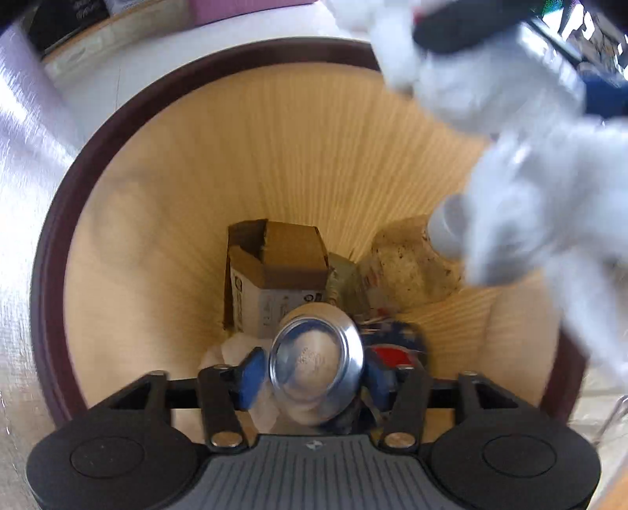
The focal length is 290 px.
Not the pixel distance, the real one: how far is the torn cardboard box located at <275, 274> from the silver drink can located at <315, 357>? Estimated: 7.4 centimeters.
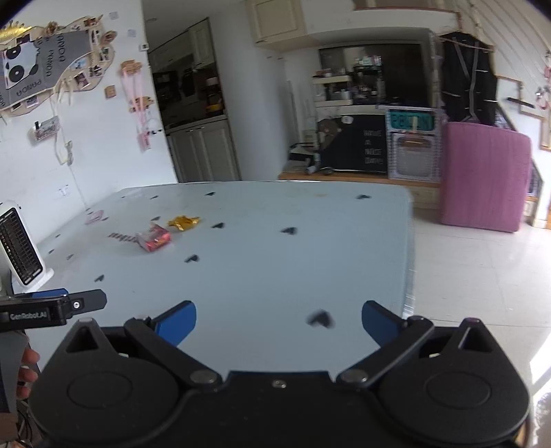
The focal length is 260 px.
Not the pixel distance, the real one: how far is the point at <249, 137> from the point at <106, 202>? Estimated: 162.6 centimeters.
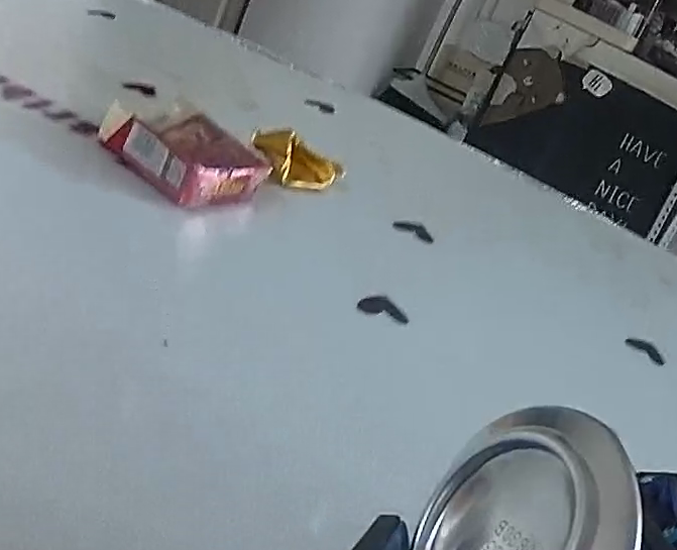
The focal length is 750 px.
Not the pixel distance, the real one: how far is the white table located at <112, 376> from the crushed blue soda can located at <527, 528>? Estimated: 17.4 centimeters.
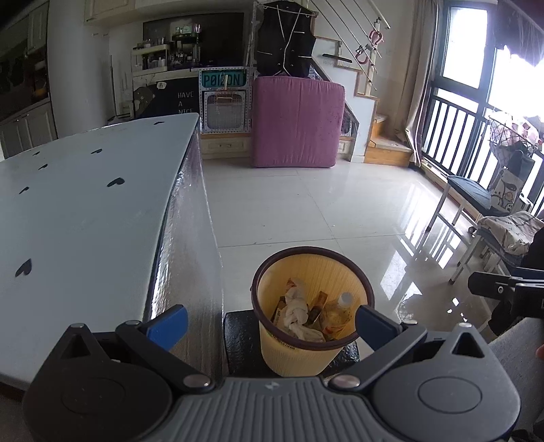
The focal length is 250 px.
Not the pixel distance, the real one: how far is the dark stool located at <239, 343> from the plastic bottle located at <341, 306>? Estimated: 32.4 centimeters.
